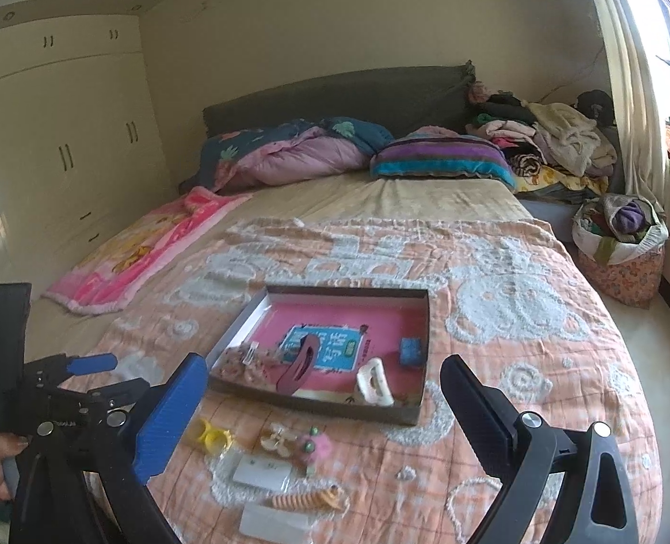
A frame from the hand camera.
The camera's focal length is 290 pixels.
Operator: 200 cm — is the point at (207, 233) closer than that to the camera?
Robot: yep
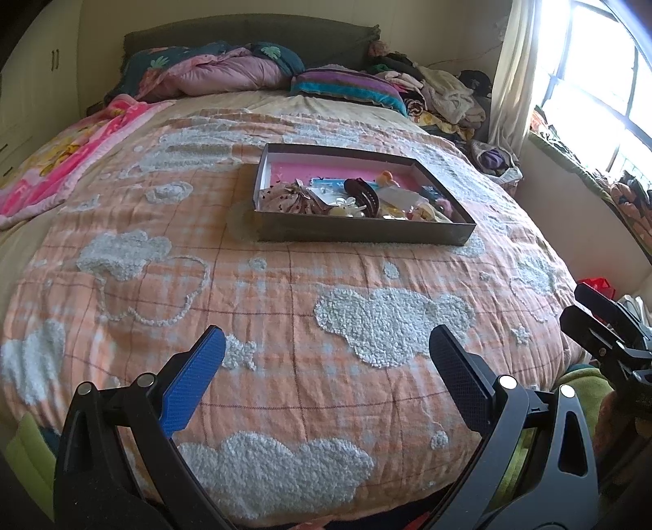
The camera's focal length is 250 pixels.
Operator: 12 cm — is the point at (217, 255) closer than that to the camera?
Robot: nope
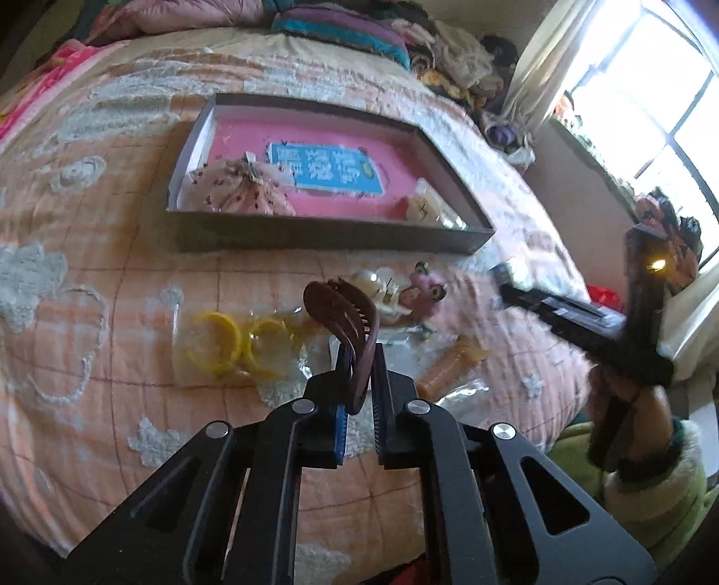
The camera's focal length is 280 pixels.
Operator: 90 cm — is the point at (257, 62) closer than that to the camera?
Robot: yep
